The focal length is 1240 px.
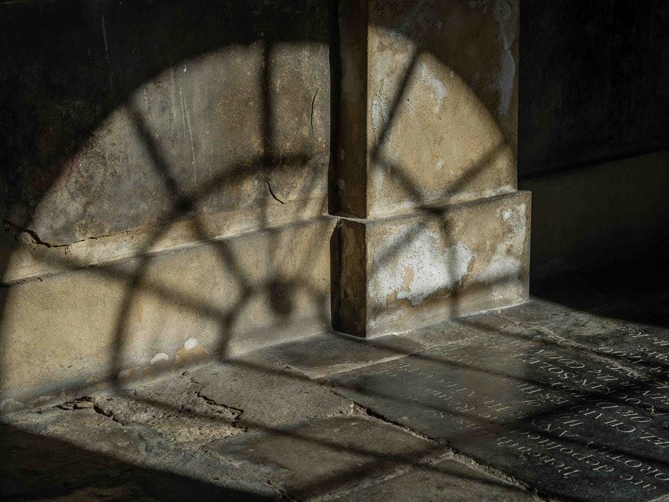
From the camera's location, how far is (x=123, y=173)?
654 centimetres

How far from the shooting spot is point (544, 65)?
27.7ft

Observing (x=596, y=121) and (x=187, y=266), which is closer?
(x=187, y=266)

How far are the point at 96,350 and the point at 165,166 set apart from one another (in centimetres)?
105

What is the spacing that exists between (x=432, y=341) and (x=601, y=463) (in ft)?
5.92

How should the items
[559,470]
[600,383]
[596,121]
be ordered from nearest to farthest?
1. [559,470]
2. [600,383]
3. [596,121]

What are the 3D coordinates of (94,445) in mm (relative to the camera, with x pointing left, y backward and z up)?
(1161, -6008, -941)

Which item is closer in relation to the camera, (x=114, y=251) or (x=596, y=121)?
(x=114, y=251)

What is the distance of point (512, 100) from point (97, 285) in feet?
9.41

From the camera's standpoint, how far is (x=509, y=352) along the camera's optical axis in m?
7.18

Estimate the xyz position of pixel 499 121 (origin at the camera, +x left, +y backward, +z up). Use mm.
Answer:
(-1018, -7660, 799)

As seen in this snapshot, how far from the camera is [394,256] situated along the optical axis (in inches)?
288

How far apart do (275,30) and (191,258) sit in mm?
1350

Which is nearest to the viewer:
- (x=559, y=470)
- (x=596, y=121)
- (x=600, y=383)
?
(x=559, y=470)

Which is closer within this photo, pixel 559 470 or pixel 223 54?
pixel 559 470

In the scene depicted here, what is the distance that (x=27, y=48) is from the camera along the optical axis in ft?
19.9

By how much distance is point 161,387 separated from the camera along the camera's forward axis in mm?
6700

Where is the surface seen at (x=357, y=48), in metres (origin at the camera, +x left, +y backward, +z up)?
(-0.13, -7.00, 1.14)

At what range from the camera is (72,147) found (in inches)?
249

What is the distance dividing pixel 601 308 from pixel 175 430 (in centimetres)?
312

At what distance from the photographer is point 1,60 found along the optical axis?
5.99 m

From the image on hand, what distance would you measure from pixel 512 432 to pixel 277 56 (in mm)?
2459

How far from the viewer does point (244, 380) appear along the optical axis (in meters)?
6.77
